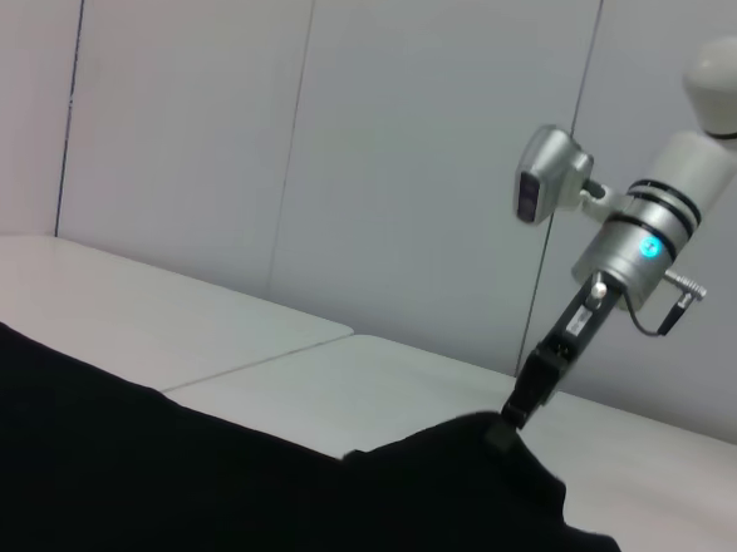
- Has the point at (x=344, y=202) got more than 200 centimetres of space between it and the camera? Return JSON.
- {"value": false}
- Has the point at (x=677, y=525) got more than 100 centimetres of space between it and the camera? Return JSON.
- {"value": false}
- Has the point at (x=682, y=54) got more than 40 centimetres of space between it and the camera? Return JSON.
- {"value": true}
